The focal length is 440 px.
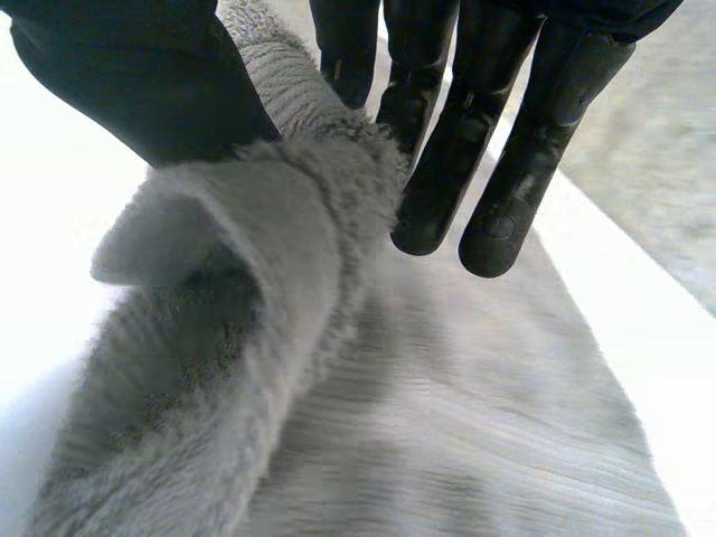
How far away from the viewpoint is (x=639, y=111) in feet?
2.093

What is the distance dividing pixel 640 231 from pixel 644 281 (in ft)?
0.443

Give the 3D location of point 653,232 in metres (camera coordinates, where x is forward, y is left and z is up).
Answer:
(0.644, -0.442, 0.048)

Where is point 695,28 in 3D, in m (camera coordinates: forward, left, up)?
(0.588, -0.458, 0.318)

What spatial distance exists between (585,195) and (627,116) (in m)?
0.125

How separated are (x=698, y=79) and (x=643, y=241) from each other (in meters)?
0.226

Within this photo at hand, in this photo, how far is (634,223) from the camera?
2.160 feet

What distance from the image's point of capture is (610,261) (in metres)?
0.541

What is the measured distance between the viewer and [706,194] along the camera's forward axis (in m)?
0.600

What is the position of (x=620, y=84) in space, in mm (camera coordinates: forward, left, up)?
(649, -396, 268)

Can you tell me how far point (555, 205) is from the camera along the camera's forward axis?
0.579m

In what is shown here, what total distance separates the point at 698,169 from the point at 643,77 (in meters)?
0.153

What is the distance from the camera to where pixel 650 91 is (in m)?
0.627

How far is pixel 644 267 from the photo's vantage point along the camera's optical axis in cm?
58.6

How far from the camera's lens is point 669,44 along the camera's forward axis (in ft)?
1.990

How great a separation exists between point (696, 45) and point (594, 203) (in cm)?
23.8

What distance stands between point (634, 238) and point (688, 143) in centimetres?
14.6

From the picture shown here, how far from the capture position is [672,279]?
63.5 centimetres
